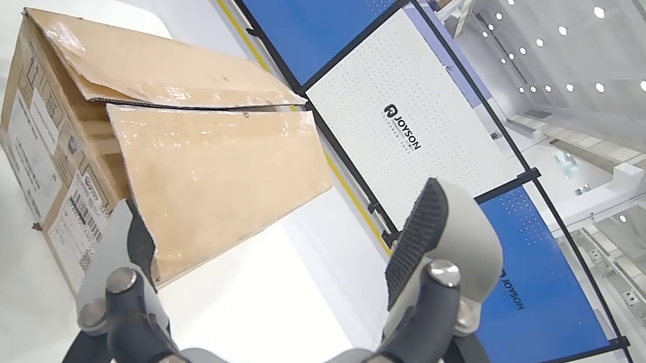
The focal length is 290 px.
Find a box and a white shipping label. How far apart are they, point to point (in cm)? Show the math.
Box: at (183, 147), depth: about 22.4 cm
White shipping label: at (48, 130), depth: about 22.1 cm
Gap across the image: about 10.8 cm
Depth gap = 22.4 - 22.1 = 0.3 cm
Distance = sqrt(gap across the image^2 + depth gap^2) = sqrt(10.8^2 + 0.3^2) = 10.8 cm
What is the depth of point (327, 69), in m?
2.346
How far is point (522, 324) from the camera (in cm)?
211.1
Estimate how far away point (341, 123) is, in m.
2.430
